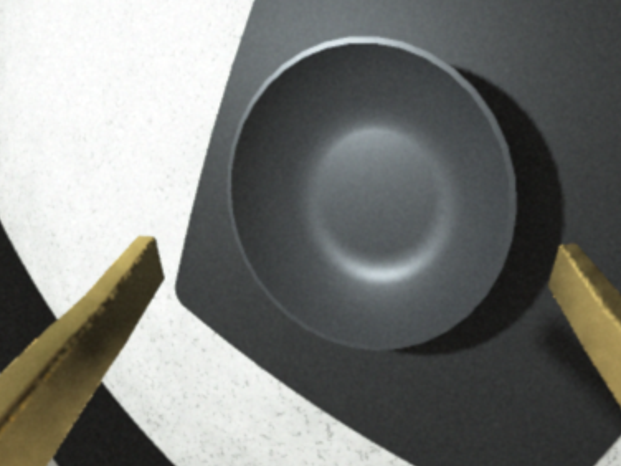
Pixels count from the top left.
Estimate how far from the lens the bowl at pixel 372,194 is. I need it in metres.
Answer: Around 0.245 meters
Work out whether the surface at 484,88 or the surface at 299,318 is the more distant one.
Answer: The surface at 299,318
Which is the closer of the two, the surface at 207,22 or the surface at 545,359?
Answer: The surface at 545,359
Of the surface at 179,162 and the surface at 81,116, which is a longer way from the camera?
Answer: The surface at 81,116
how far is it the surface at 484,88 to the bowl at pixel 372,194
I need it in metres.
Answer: Around 0.086 meters
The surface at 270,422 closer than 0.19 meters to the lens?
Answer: No
